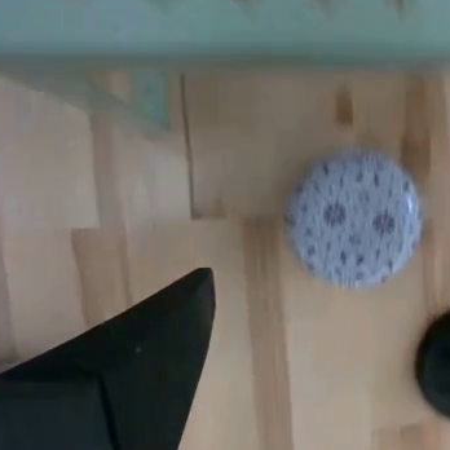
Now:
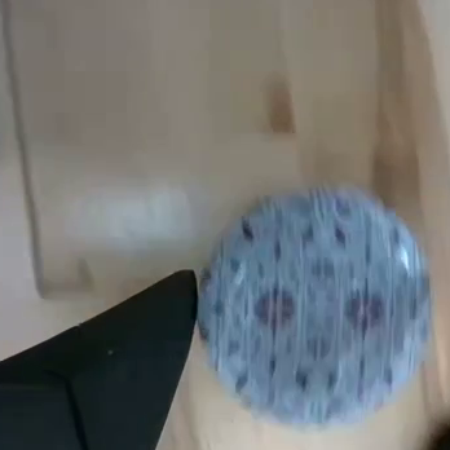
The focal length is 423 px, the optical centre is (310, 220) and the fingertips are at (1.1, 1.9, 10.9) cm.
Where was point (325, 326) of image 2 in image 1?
[360, 228]
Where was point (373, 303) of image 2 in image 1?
[389, 220]
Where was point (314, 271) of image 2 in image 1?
[359, 197]
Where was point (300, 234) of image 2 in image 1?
[355, 176]
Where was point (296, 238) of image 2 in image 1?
[352, 178]
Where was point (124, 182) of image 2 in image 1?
[245, 147]
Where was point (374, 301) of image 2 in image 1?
[389, 219]
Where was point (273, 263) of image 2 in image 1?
[338, 189]
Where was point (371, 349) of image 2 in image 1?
[384, 246]
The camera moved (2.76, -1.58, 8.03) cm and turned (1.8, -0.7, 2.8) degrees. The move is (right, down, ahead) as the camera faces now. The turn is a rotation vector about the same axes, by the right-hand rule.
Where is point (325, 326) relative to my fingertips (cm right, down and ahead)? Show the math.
Same point in image 1: (360, 228)
Lens distortion: small
With the camera's turn undone = (360, 228) rotated by (-1.8, 0.7, -2.8) degrees = (366, 239)
Disparity in y = 239 - 326 = -87 px
Pixels from centre = 239 - 220 = 19 px
Depth = (focal length · move down - pixels from centre · move ahead) / disparity = (423 · (-1.58) - 19 · 8.03) / (-87) = (-668.34 - 152.57) / (-87) = -820.91 / (-87) = 9.4 cm
Right of the camera = (x - centre x) · depth / focal length = (325 - 310) · 9.4 / 423 = 0.3 cm
Down from the camera = (y - centre y) · depth / focal length = (326 - 220) · 9.4 / 423 = 2.4 cm
Offset = (right, down, depth) - fingertips = (0.3, 2.4, 9.4) - (1.1, 1.9, 10.9) = (-0.8, 0.5, -1.5) cm
If I closed now, would that point be between the fingertips? yes
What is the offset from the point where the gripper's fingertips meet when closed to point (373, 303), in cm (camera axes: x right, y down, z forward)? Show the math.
Same point in image 1: (389, 220)
Lens distortion: small
With the camera's turn undone = (389, 220) rotated by (-1.8, 0.7, -2.8) degrees = (395, 229)
Disparity in y = 229 - 303 = -74 px
Pixels from centre = 229 - 220 = 9 px
Depth = (focal length · move down - pixels from centre · move ahead) / disparity = (423 · (-1.58) - 9 · 8.03) / (-74) = (-668.34 - 72.27) / (-74) = -740.61 / (-74) = 10.0 cm
Right of the camera = (x - centre x) · depth / focal length = (373 - 310) · 10.0 / 423 = 1.5 cm
Down from the camera = (y - centre y) · depth / focal length = (303 - 220) · 10.0 / 423 = 2.0 cm
Offset = (right, down, depth) - fingertips = (1.5, 2.0, 10.0) - (1.1, 1.9, 10.9) = (0.4, 0.1, -0.9) cm
If I closed now, would that point be between the fingertips? yes
